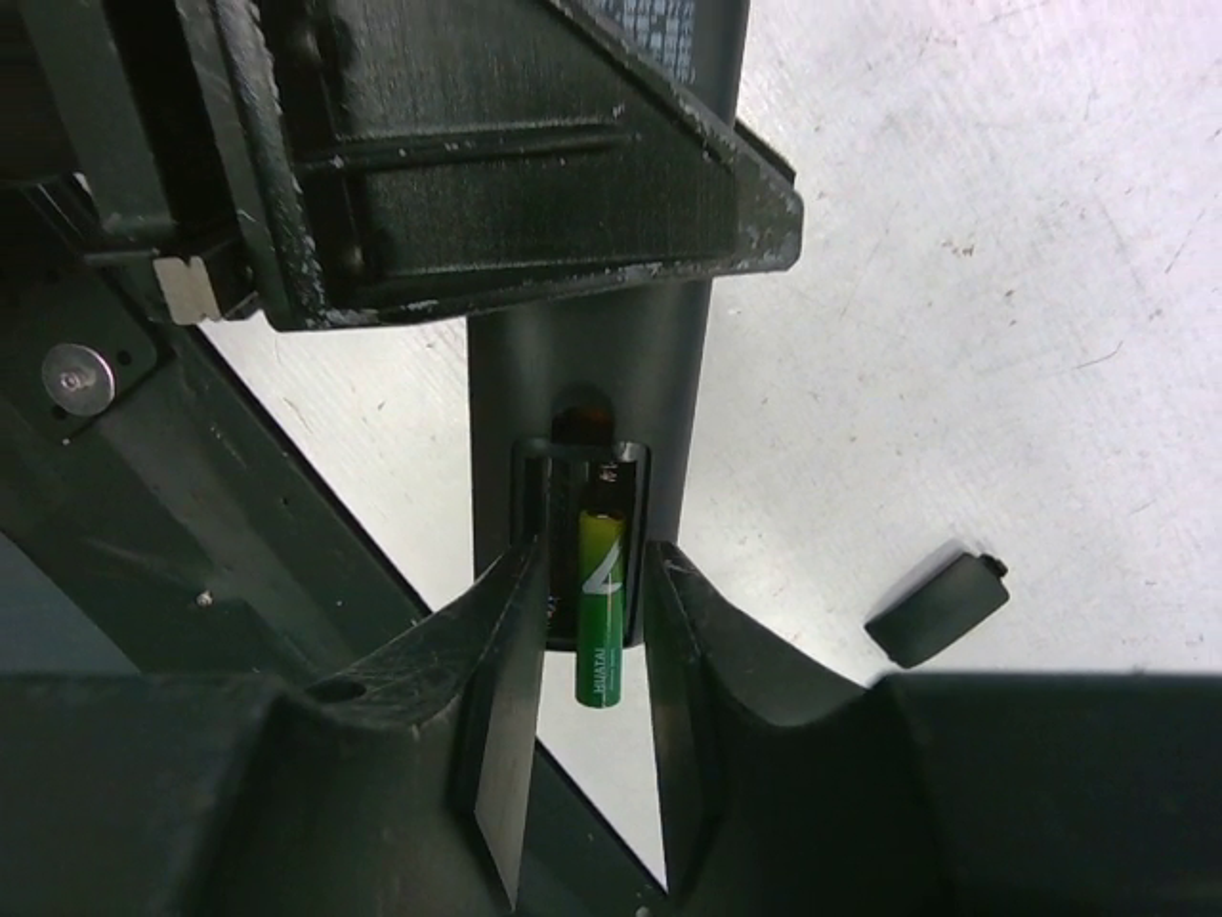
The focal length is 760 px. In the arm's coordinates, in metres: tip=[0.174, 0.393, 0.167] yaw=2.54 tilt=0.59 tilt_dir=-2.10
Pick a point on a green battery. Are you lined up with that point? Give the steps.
Green battery: at (600, 530)
Spot straight below the gripper: (594, 537)
Offset right in the picture ≈ 0.001 m
Offset up in the picture ≈ 0.002 m
Picture right, in the arm's axes = (cos(yaw), sin(yaw)) = (cos(2.54), sin(2.54)) = (-0.824, 0.566)
Picture up, in the arm's axes = (-sin(yaw), cos(yaw)) = (-0.566, -0.824)
Move = offset right · picture right + offset up · picture up = 0.001 · (-0.824, 0.566) + 0.002 · (-0.566, -0.824) = (-0.002, -0.001) m
Goal = tip + move = (0.174, 0.393) + (-0.002, -0.001) = (0.172, 0.392) m
Distance to move = √((-0.002)² + (-0.001)²) = 0.002 m
Lined up (within 0.02 m)? 0.002 < 0.02, so yes
